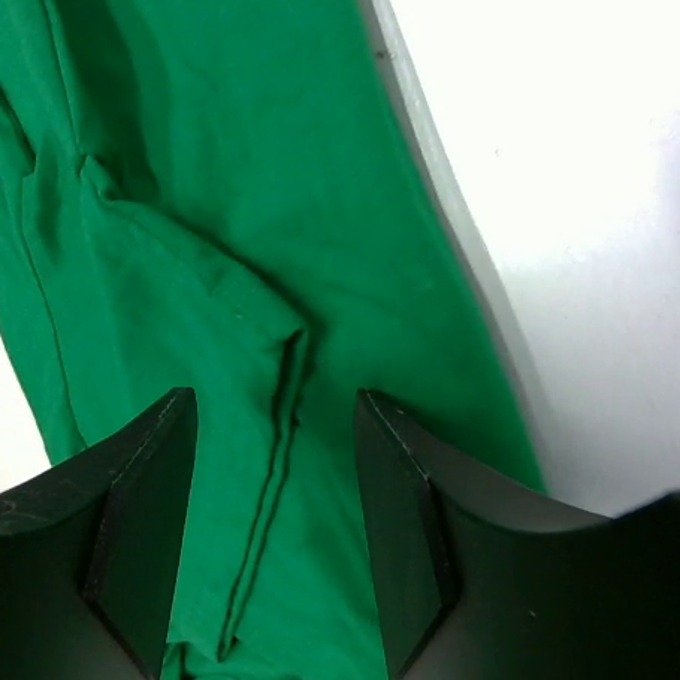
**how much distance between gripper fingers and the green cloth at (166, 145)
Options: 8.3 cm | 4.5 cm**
8.3 cm

